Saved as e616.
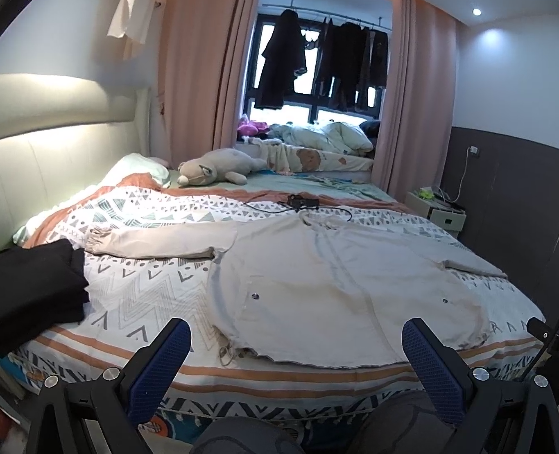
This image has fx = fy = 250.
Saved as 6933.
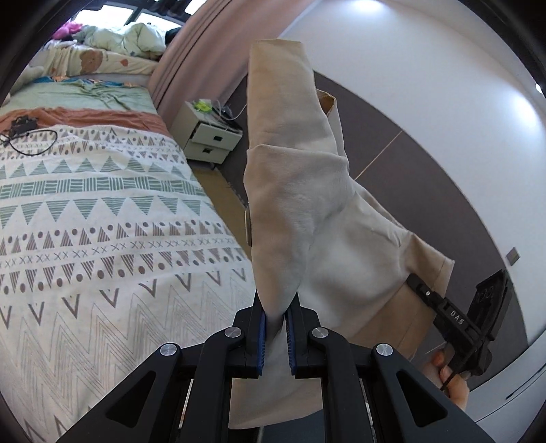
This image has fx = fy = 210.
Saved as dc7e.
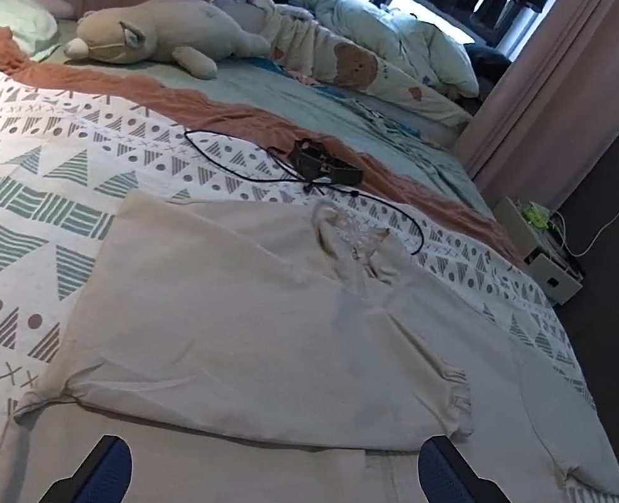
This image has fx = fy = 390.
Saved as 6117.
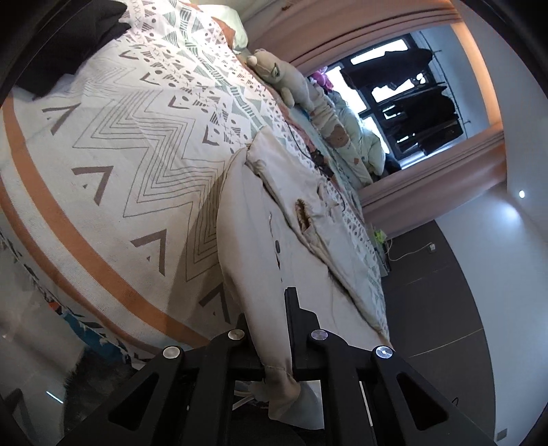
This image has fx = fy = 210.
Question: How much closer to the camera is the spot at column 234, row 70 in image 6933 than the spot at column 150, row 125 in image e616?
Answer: 0.41m.

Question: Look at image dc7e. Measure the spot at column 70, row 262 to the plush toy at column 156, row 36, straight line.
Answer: 0.82m.

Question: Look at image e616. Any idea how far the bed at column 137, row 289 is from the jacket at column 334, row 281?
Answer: 0.45m.

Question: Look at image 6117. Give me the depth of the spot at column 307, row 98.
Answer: 1.24m.

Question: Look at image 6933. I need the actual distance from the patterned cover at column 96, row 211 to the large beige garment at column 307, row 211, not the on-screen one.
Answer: 0.50m.

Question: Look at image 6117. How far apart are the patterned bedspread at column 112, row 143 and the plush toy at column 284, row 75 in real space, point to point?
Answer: 1.22m.

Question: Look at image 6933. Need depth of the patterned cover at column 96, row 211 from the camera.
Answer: 0.36m.

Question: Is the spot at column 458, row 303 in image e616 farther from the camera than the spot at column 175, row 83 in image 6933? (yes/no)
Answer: No.

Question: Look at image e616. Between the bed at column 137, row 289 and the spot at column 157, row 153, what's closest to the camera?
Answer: The bed at column 137, row 289.

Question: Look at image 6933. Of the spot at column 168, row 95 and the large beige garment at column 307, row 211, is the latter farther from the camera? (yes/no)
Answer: No.

